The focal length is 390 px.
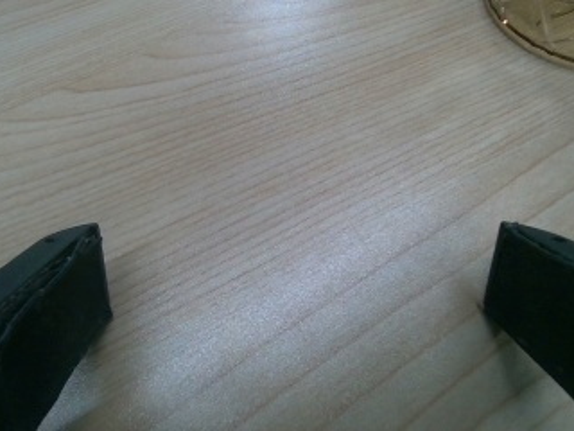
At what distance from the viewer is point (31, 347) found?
2.22 inches

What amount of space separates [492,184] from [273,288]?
0.234ft

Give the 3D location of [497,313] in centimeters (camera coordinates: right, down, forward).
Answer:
(4.9, 2.3, 9.4)

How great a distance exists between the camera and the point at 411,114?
0.417ft

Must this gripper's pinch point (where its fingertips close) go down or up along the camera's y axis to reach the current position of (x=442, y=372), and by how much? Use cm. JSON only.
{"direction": "down", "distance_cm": 3.0}

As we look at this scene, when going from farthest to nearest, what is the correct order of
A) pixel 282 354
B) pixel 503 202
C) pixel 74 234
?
pixel 503 202 > pixel 282 354 > pixel 74 234

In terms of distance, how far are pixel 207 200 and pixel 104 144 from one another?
0.04m

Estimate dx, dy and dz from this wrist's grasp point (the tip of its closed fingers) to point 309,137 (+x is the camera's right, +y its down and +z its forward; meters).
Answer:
(0.006, -0.030, 0.007)

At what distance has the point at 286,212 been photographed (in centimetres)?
10.8

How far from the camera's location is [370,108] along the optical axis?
0.13m

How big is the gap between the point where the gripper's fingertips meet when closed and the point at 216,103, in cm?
4.9

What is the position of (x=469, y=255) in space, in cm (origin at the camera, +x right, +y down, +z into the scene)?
(4.8, 1.1, 10.7)

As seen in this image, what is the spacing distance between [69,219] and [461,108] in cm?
12.4

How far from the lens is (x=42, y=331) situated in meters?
0.06

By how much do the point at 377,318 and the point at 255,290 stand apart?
0.03 meters

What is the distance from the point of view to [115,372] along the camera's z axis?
0.283 ft

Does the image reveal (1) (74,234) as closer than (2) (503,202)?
Yes

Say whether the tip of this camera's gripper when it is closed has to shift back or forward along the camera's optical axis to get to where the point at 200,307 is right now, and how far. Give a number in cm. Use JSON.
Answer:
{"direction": "back", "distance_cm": 1.8}

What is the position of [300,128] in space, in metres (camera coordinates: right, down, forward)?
(0.004, -0.027, 0.121)

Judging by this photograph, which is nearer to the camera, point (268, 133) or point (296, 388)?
point (296, 388)

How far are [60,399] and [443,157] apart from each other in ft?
0.40

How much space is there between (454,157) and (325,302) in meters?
0.06

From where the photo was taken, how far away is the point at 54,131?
113 millimetres

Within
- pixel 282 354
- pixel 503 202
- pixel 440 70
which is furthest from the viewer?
pixel 440 70

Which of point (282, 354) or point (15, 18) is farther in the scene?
point (15, 18)

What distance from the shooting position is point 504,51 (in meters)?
0.14

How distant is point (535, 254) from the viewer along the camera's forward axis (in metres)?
0.08
